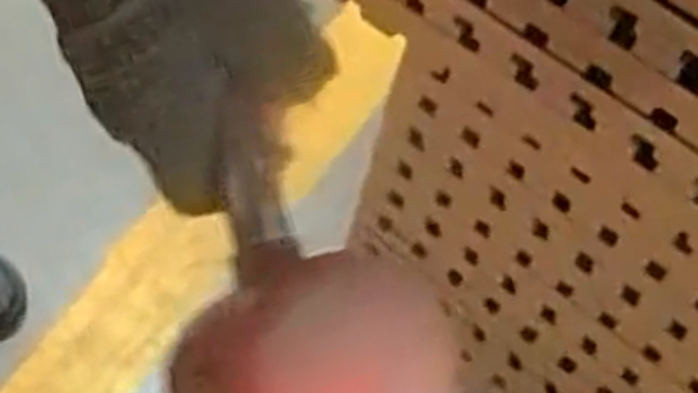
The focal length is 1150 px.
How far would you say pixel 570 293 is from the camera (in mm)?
719

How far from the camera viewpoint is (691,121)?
0.47m

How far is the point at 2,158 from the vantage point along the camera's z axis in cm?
103.3

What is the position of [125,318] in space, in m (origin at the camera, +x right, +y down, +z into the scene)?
(-0.200, 0.108, 1.031)

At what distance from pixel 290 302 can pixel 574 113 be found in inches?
9.15

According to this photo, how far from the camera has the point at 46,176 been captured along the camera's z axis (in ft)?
3.43

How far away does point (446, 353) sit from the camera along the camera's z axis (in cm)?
32.7

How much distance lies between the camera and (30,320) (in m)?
1.02

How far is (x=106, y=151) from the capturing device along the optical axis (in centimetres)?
106.0

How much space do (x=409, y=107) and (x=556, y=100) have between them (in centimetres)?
18.7

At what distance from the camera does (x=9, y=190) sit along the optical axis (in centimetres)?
103.3

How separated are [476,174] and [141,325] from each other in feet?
1.44

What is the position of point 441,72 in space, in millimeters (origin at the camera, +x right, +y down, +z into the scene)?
(51, -69, 639)

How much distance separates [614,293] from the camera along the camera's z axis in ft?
2.27

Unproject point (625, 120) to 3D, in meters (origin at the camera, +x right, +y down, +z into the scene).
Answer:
(0.117, -0.033, 0.495)
